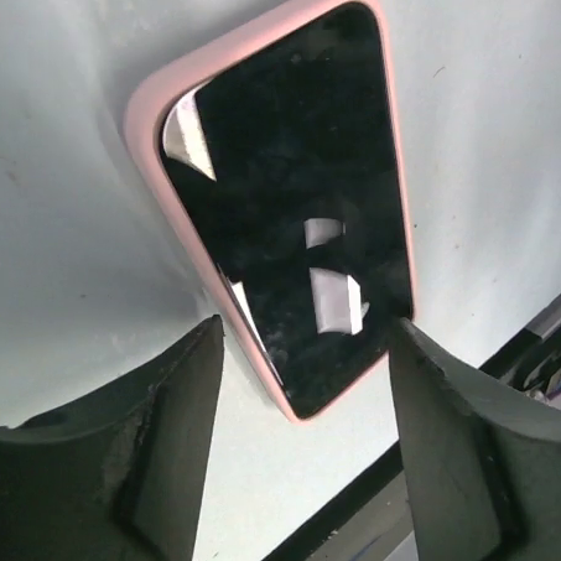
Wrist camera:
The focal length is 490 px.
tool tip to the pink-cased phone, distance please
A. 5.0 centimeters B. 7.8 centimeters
B.
